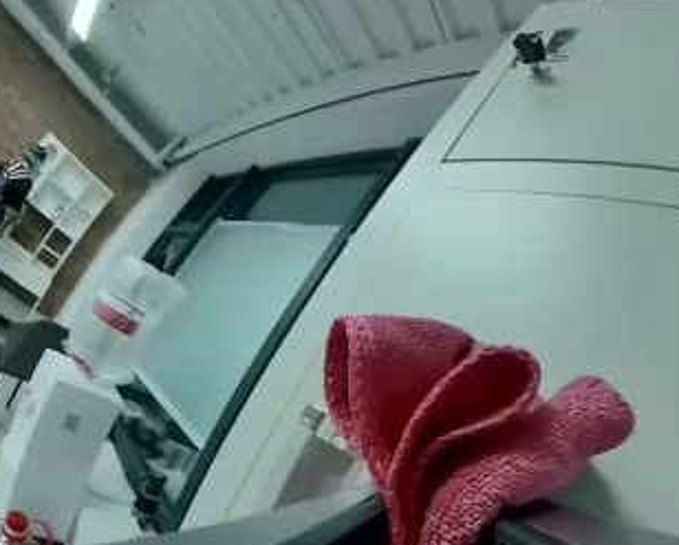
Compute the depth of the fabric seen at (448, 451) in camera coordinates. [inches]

2.8 in

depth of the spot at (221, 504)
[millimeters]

150 mm

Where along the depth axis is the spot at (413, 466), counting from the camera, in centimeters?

7.3 cm

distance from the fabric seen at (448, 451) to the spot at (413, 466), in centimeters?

1.0 cm

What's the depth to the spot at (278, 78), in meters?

2.387 m

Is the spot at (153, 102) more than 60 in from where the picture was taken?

Yes

